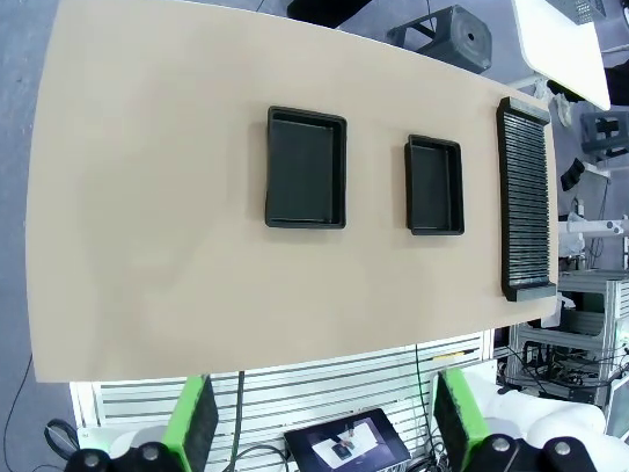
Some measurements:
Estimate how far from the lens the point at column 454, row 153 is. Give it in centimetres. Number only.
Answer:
81.3
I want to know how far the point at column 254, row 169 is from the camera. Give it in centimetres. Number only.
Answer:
64.7
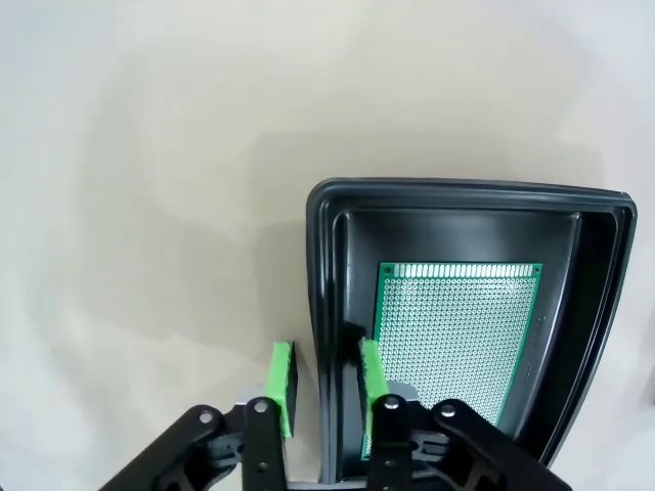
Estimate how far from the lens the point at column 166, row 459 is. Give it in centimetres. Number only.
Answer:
7.8
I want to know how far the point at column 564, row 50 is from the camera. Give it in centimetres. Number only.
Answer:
12.7
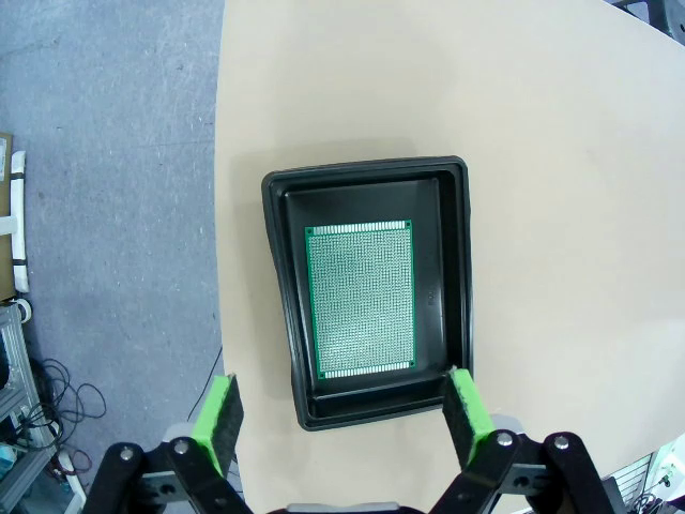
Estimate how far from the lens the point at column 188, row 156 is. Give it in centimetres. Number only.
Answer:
104.1
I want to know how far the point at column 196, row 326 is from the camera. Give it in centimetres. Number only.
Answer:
113.4
